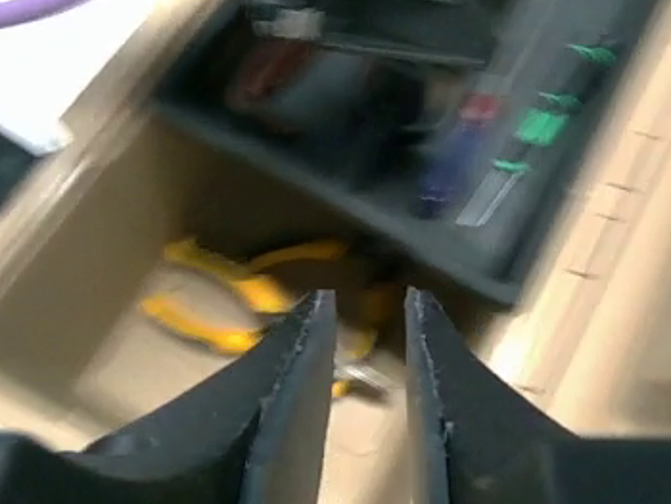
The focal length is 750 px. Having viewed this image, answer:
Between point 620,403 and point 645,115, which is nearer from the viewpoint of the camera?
point 620,403

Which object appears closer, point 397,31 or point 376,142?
point 397,31

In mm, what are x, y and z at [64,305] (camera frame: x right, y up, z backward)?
(-140, -27, -403)

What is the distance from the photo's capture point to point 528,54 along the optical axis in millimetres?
421

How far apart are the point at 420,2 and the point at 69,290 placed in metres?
0.236

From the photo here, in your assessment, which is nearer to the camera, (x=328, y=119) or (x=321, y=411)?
(x=321, y=411)

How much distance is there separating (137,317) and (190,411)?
42.3 centimetres

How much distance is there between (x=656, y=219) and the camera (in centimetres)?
32.9

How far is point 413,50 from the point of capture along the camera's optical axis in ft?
0.919

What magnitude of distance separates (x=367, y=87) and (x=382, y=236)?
4.00 inches

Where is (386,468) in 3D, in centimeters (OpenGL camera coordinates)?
(3.2, -13.4, -46.9)

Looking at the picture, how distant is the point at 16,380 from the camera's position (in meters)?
0.345

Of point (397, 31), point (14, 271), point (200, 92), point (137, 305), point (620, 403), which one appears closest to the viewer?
point (397, 31)

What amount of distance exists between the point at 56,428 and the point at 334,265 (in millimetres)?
226

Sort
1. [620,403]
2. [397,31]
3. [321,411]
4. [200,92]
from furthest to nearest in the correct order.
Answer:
[200,92], [620,403], [397,31], [321,411]

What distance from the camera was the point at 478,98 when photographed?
1.354 ft

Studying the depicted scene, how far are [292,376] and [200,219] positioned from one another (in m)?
0.410

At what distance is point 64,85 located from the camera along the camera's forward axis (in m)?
0.547

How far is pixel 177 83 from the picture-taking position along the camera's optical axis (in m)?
0.363

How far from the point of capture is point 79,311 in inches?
16.68

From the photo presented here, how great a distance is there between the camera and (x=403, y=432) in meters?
0.477

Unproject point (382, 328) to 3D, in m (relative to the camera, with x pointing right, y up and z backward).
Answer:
(0.032, -0.050, -0.497)

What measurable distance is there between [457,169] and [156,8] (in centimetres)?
17.4
